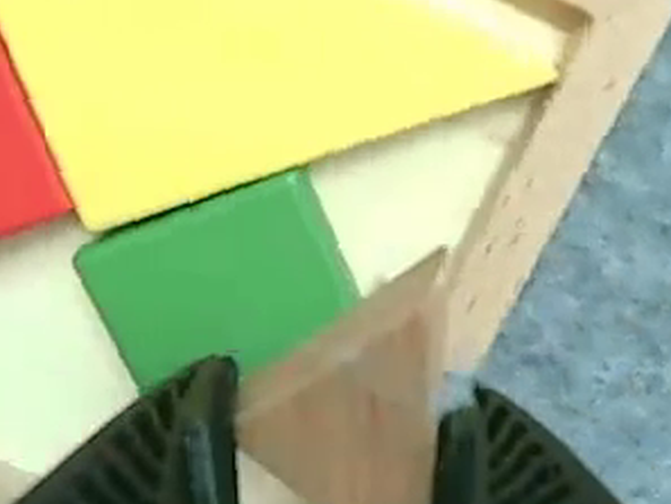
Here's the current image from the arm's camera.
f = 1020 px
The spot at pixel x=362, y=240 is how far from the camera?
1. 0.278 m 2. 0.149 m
2
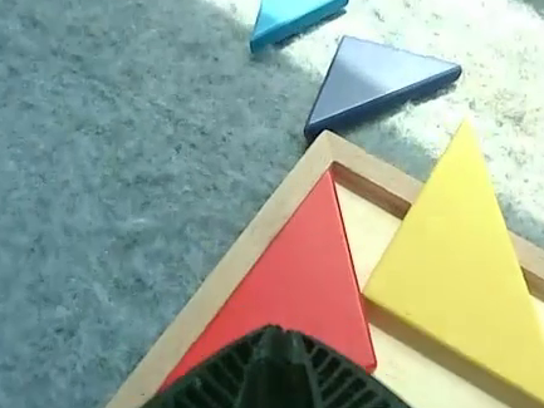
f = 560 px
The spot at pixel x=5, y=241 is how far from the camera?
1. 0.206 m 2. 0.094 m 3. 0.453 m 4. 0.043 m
1
